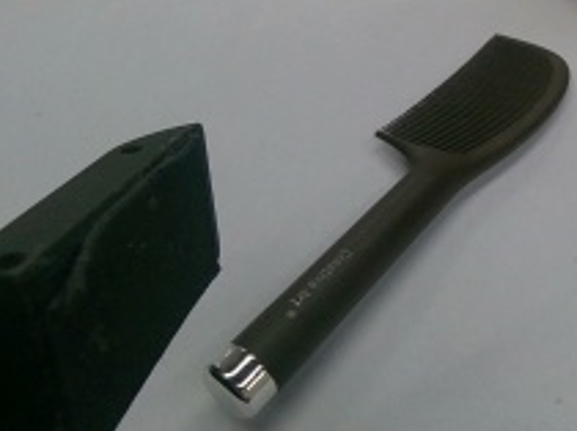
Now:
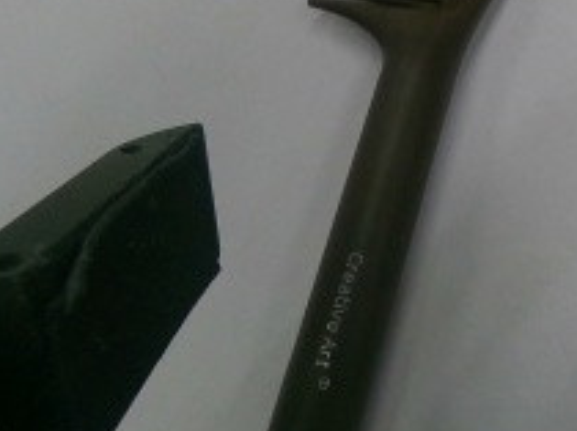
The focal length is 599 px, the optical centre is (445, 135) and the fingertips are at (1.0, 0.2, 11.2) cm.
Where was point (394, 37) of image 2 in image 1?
[420, 159]
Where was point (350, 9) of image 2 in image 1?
[398, 142]
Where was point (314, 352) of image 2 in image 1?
[292, 295]
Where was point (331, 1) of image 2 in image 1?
[388, 136]
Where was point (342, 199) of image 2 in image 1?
[349, 229]
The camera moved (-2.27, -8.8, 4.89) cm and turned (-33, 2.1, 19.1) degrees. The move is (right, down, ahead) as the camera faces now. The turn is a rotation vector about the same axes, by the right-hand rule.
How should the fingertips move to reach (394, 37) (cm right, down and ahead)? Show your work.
Same point in image 1: (420, 159)
Lens distortion: small
Corrected for the turn = (420, 159) rotated by (33, -2.1, -19.1) degrees = (338, -200)
Parallax in y = -200 - 37 = -237 px
Pixels from centre = -200 - 135 = -335 px
Depth = (focal length * move down - pixels from centre * move ahead) / parallax = (599 * (-8.8) - (-335) * 4.89) / (-237) = (-5271.2 - (-1638.15)) / (-237) = -3633.05 / (-237) = 15.3 cm
Right of the camera = (x - centre x) * depth / focal length = (394 - 445) * 15.3 / 599 = -1.3 cm
Down from the camera = (y - centre y) * depth / focal length = (37 - 135) * 15.3 / 599 = -2.5 cm
From the fingertips = (right, down, depth) - fingertips = (-1.3, -2.5, 15.3) - (1.0, 0.2, 11.2) = (-2.3, -2.7, 4.1) cm
Would the fingertips close on that exact spot? no
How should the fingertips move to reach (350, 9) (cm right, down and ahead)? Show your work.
Same point in image 1: (398, 142)
Lens distortion: small
Corrected for the turn = (398, 142) rotated by (33, -2.1, -19.1) degrees = (306, -213)
Parallax in y = -213 - 9 = -222 px
Pixels from centre = -213 - 135 = -348 px
Depth = (focal length * move down - pixels from centre * move ahead) / parallax = (599 * (-8.8) - (-348) * 4.89) / (-222) = (-5271.2 - (-1701.72)) / (-222) = -3569.48 / (-222) = 16.1 cm
Right of the camera = (x - centre x) * depth / focal length = (350 - 445) * 16.1 / 599 = -2.6 cm
Down from the camera = (y - centre y) * depth / focal length = (9 - 135) * 16.1 / 599 = -3.4 cm
From the fingertips = (right, down, depth) - fingertips = (-2.6, -3.4, 16.1) - (1.0, 0.2, 11.2) = (-3.6, -3.6, 4.9) cm
Would the fingertips close on that exact spot? no
